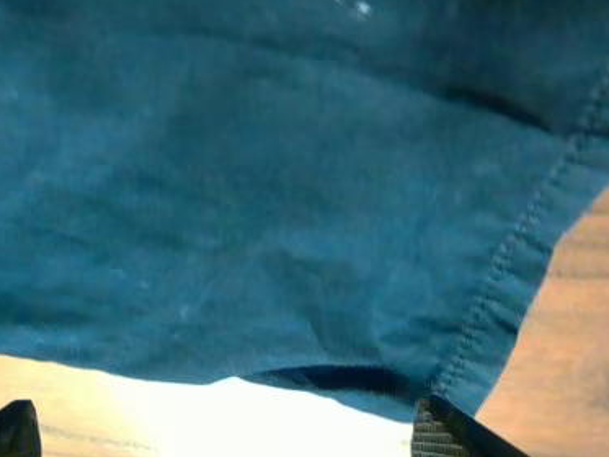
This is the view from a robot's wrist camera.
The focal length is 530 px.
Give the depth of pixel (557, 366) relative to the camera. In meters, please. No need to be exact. 0.17 meters
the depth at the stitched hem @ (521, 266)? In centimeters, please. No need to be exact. 15 centimeters
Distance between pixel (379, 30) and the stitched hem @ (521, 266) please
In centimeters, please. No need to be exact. 7 centimeters
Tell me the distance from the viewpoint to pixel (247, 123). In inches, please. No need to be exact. 5 inches
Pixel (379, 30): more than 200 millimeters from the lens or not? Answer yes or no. No
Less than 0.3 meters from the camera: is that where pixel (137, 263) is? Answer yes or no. Yes
